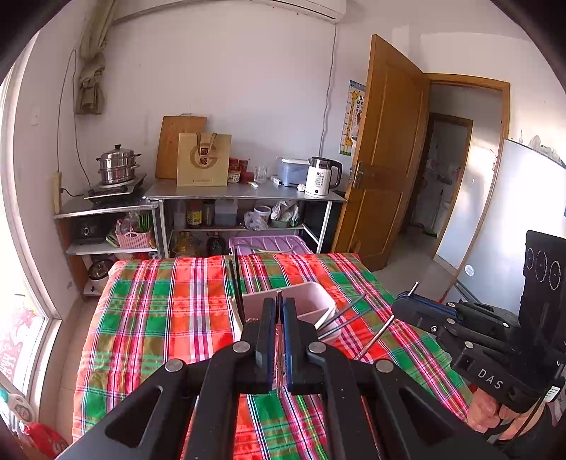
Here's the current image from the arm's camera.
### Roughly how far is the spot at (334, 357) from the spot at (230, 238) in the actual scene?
Approx. 149.1 centimetres.

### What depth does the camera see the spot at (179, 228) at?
Approx. 137.8 centimetres.

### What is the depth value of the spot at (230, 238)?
Approx. 151.2 centimetres.

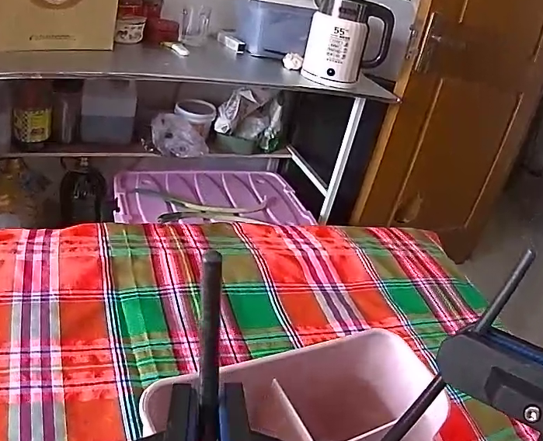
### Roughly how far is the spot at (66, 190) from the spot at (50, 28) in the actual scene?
Approx. 58.4 centimetres.

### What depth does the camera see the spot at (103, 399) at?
Approx. 32.2 centimetres.

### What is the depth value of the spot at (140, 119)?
Approx. 141.2 centimetres.

